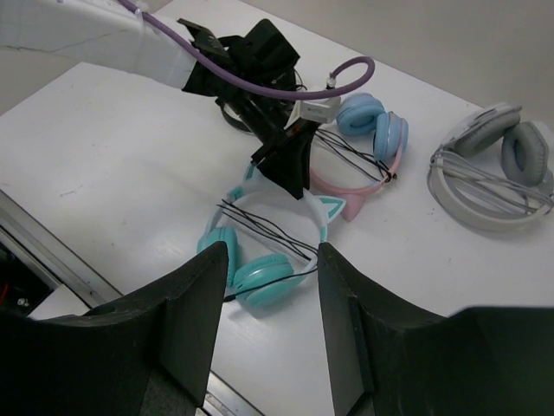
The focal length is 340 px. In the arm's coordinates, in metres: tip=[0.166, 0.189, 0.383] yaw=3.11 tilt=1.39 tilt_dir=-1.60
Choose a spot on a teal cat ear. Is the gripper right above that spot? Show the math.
Teal cat ear: pixel (333, 205)
Where the gripper would land: (287, 350)
Error right in the picture ≈ 0.073 m
Error up in the picture ≈ 0.207 m
Picture right, in the arm's axes = (cos(yaw), sin(yaw)) = (cos(3.11), sin(3.11)) = (-1.000, 0.032)
Picture up, in the arm's axes = (-sin(yaw), cos(yaw)) = (-0.032, -1.000)
Move = error right · picture right + error up · picture up = 0.073 · (-1.000, 0.032) + 0.207 · (-0.032, -1.000) = (-0.080, -0.205) m
Goal = tip + move = (0.166, 0.189) + (-0.080, -0.205) = (0.086, -0.016) m
Length of the move = √((-0.080)² + (-0.205)²) = 0.220 m
Lined up (within 0.02 m)? 0.220 ≥ 0.02, so no
